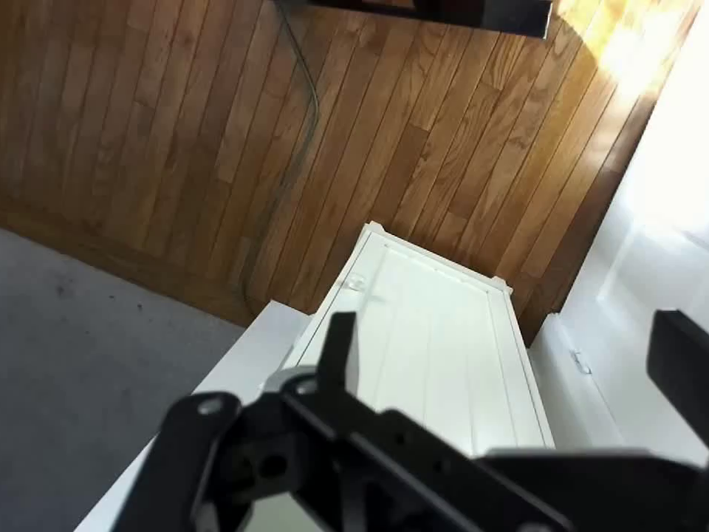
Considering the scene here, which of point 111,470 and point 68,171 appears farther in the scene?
point 111,470

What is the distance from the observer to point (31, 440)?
6.064 feet

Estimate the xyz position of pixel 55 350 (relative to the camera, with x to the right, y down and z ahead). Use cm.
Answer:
(-89.6, 25.6, 171.9)

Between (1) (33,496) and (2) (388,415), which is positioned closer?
(2) (388,415)

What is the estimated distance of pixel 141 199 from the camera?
152.3 centimetres

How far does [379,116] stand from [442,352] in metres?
0.673

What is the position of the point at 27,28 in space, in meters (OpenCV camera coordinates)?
(-0.808, -0.591, 1.427)

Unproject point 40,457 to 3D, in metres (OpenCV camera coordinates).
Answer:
(-1.020, 0.628, 1.865)

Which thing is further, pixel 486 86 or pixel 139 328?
pixel 139 328

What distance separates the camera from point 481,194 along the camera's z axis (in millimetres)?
1327

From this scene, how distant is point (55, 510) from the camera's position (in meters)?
1.935

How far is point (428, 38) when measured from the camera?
123.8cm

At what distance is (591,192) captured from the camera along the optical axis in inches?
50.07

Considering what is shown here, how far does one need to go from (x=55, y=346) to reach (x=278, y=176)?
2.944ft

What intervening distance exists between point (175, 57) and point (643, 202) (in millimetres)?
1144

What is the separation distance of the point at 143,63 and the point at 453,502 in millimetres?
1519

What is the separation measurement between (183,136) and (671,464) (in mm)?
1478

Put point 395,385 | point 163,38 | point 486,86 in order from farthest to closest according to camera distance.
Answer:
point 163,38 → point 486,86 → point 395,385

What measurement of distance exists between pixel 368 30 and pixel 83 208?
0.927 metres

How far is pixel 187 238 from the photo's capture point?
1.534m

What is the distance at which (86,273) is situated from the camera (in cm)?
162.1

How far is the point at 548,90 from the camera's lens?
122.2cm

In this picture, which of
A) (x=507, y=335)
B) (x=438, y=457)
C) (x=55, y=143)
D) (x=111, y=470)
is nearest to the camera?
(x=438, y=457)
